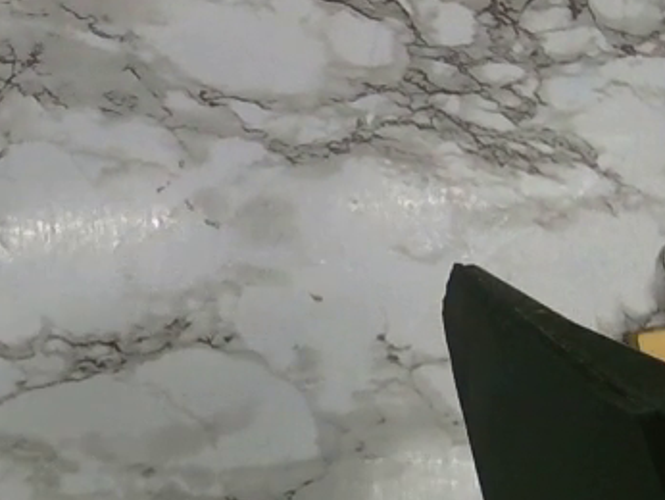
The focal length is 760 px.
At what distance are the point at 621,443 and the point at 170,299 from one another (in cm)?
24.2

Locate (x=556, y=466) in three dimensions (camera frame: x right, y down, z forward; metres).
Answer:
(0.029, 0.028, 0.104)

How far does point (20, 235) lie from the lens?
29.2 centimetres

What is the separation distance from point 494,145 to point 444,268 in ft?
0.202

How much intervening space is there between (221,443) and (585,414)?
23.7cm

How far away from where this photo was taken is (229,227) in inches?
12.41

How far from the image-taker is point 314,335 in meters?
0.323

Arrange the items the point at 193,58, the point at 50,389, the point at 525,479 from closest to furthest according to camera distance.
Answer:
the point at 525,479 → the point at 50,389 → the point at 193,58

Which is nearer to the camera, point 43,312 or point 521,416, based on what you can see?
point 521,416

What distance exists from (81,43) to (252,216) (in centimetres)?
10.2

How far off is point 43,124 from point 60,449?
5.14 inches

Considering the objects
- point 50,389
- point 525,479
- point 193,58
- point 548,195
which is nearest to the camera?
point 525,479

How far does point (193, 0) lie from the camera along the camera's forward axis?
1.031 ft

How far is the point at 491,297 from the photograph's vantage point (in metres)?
0.130

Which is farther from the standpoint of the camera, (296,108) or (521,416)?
(296,108)

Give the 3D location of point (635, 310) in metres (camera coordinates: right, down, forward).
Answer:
(0.138, 0.027, 0.365)

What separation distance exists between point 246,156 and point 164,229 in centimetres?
4.7

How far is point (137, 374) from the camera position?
0.994 feet

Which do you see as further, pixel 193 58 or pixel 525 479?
pixel 193 58

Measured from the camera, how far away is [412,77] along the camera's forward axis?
340 millimetres

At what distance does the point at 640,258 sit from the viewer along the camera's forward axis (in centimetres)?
36.8

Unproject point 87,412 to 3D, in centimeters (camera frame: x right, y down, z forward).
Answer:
(-9.8, 6.5, 29.7)

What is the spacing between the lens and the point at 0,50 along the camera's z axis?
0.292m
